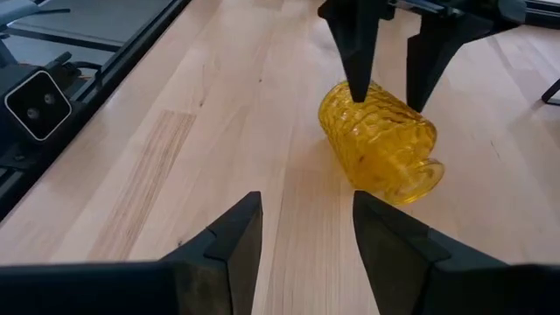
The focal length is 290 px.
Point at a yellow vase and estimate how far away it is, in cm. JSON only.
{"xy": [381, 136], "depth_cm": 19.5}
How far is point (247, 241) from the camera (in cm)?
7.3
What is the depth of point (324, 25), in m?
0.429
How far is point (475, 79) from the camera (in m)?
0.372
